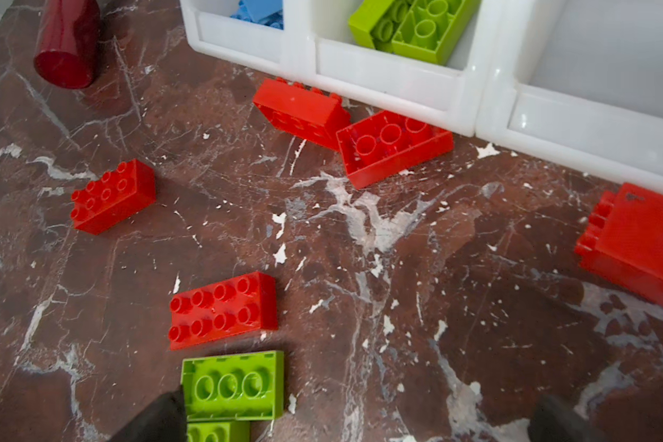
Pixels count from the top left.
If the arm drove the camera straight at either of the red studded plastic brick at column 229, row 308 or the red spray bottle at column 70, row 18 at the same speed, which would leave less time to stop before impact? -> The red studded plastic brick
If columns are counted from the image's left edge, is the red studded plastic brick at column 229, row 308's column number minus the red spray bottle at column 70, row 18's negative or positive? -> Positive
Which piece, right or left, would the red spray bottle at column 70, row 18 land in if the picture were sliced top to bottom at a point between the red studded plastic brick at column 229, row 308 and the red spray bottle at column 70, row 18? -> Left
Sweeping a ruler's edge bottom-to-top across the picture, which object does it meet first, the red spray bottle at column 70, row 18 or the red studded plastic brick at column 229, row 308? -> The red studded plastic brick
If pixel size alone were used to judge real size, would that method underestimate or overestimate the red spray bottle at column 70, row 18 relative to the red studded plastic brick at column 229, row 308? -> Underestimate
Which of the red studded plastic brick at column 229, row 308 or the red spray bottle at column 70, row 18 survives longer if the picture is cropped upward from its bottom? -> The red spray bottle
